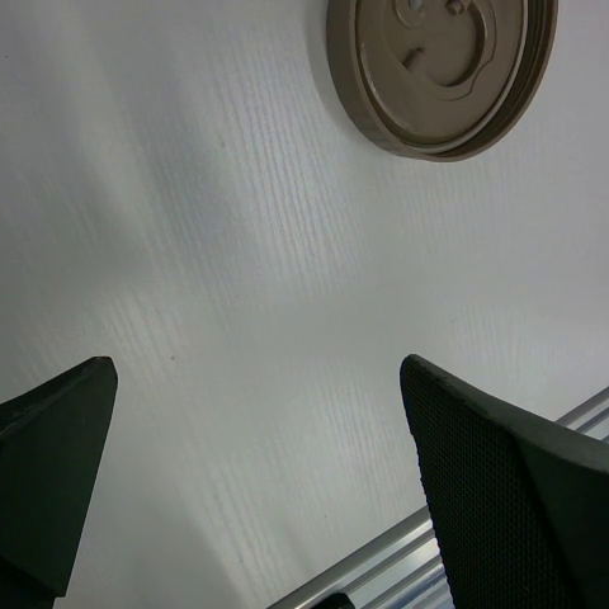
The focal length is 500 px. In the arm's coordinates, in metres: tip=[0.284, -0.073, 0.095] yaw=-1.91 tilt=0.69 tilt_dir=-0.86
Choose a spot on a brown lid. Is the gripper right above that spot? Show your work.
Brown lid: at (437, 76)
Going straight down, the gripper lands at: (185, 301)
Gap right in the picture ≈ 0.124 m
Gap up in the picture ≈ 0.097 m
Picture right, in the arm's axes = (cos(yaw), sin(yaw)) = (cos(-1.91), sin(-1.91)) = (-0.333, -0.943)
Picture up, in the arm's axes = (-sin(yaw), cos(yaw)) = (0.943, -0.333)
Move = gap right · picture right + gap up · picture up = 0.124 · (-0.333, -0.943) + 0.097 · (0.943, -0.333) = (0.050, -0.149) m
New position = tip + move = (0.284, -0.073) + (0.050, -0.149) = (0.334, -0.222) m
Distance to move = √(0.050² + (-0.149)²) = 0.157 m
Lined up (within 0.02 m)? 0.157 ≥ 0.02, so no
